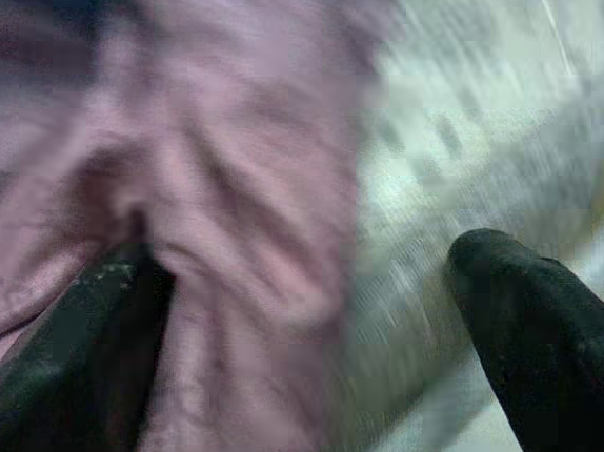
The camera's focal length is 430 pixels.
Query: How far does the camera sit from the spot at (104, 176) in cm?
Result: 7.8 cm.
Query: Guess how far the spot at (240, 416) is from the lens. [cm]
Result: Roughly 7.2 cm.
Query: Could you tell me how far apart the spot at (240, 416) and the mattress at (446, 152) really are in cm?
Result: Roughly 8.2 cm.
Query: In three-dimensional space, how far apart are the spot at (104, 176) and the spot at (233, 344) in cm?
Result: They're about 3.9 cm apart.
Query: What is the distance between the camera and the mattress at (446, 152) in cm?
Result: Its depth is about 11.4 cm.
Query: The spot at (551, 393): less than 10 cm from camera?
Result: yes
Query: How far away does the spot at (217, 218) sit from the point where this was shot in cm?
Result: Looks like 7.1 cm.
